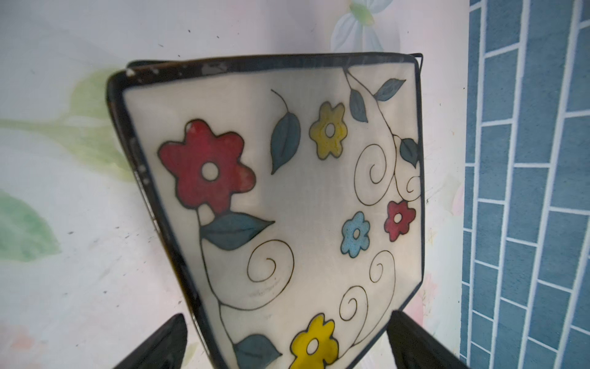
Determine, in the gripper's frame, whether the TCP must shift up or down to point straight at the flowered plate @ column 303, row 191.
For pointing at the flowered plate @ column 303, row 191, the required vertical shift in the tool frame is up.
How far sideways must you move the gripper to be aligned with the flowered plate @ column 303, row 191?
1.2 cm to the right to line up with the flowered plate.
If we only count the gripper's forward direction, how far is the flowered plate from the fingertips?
Approx. 6.0 cm.
